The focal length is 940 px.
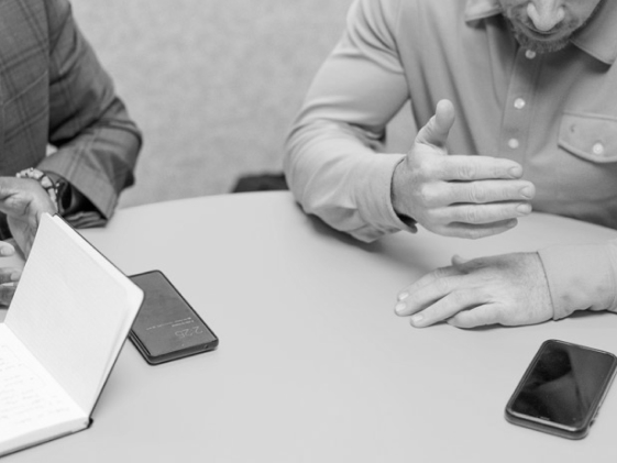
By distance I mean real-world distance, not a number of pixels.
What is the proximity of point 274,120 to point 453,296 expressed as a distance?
1.62 meters

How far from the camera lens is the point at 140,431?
2.96ft

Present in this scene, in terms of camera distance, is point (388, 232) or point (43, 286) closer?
point (43, 286)

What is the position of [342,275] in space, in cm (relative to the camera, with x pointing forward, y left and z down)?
(120, -4, 6)

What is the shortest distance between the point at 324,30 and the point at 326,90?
1207mm

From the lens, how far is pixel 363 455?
0.87 meters

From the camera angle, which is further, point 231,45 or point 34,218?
point 231,45

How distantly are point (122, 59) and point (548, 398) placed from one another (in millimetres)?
1775

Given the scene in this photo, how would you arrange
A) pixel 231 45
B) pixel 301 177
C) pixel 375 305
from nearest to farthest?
pixel 375 305, pixel 301 177, pixel 231 45

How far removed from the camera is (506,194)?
1.06m

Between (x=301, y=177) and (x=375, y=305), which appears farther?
(x=301, y=177)

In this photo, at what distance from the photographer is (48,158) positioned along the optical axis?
1389 mm

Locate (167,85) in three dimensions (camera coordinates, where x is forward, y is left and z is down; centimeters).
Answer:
(252, 38, -39)

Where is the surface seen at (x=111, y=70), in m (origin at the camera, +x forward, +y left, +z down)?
(2.44, 0.51, -0.42)

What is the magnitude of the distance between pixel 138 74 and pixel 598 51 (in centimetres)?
149

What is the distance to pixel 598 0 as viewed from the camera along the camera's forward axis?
1.22 meters

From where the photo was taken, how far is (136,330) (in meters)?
1.06

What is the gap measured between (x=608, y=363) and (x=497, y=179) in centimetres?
24

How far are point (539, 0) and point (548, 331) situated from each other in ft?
1.37

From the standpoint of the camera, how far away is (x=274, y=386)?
97 cm

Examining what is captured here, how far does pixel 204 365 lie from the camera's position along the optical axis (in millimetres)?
1006

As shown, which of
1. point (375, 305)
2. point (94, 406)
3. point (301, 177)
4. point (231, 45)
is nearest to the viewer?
point (94, 406)

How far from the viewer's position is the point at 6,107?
1.36m
